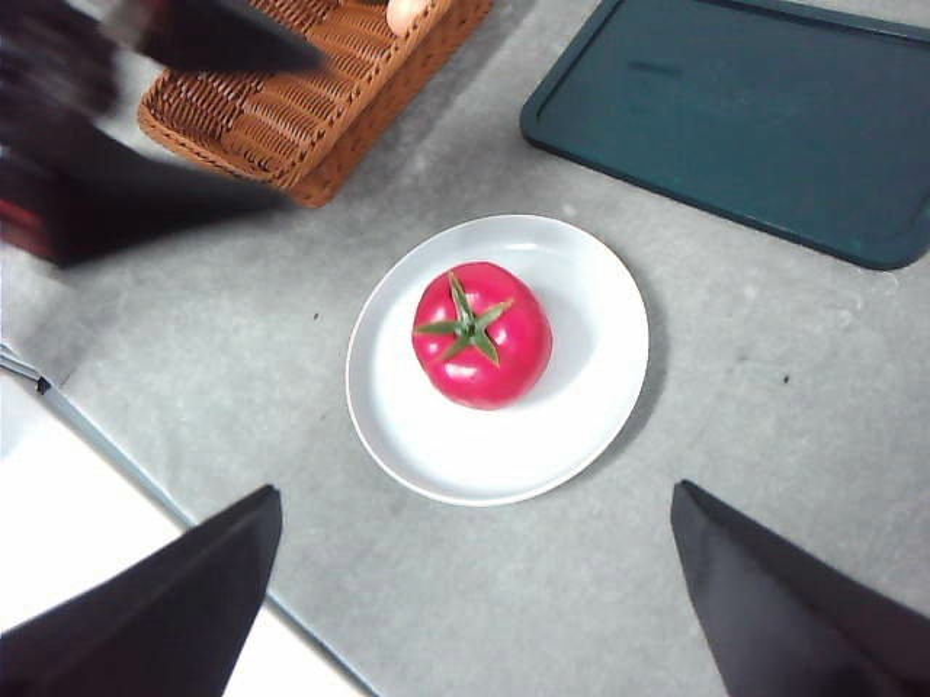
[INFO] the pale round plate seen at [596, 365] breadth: 7 inches
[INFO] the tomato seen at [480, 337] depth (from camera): 13 inches
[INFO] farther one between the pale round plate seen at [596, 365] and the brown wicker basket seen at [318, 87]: the brown wicker basket
